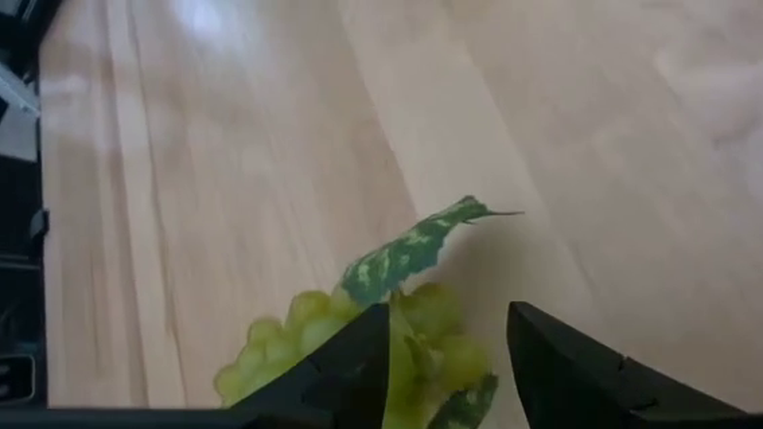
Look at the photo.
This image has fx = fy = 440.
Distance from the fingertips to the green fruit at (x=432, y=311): 2 centimeters.
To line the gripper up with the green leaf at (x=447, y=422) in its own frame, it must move 3 centimeters down.
